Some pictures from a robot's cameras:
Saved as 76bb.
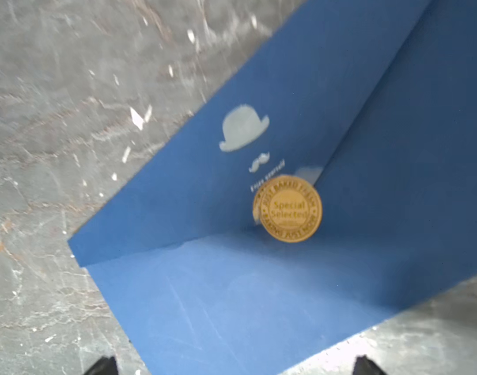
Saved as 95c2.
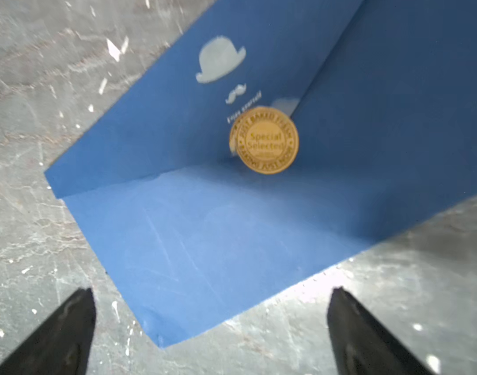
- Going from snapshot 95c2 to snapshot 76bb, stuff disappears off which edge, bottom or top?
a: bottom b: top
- a
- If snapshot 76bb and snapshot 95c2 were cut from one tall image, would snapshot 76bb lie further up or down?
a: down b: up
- b
